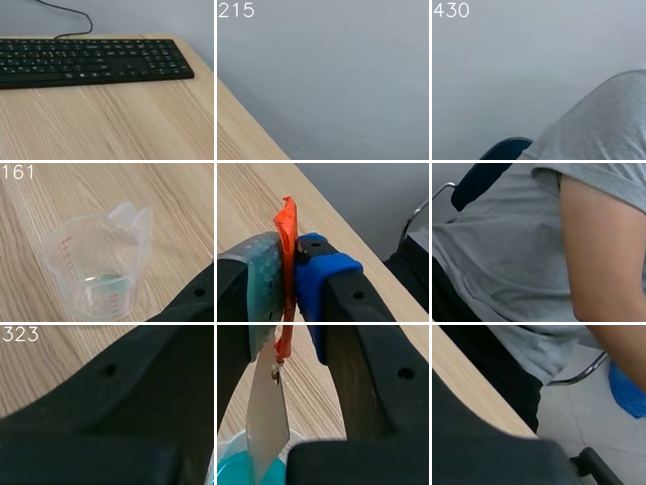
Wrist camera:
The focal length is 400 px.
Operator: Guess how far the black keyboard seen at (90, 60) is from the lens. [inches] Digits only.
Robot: 26.2
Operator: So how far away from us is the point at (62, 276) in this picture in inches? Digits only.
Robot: 15.8
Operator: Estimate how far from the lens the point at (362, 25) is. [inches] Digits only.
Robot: 30.8
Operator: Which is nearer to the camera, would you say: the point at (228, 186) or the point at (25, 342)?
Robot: point at (25, 342)
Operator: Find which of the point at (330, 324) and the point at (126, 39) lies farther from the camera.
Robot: point at (126, 39)
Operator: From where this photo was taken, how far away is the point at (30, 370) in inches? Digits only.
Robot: 14.6
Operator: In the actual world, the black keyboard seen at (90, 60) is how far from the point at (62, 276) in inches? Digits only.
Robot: 17.9
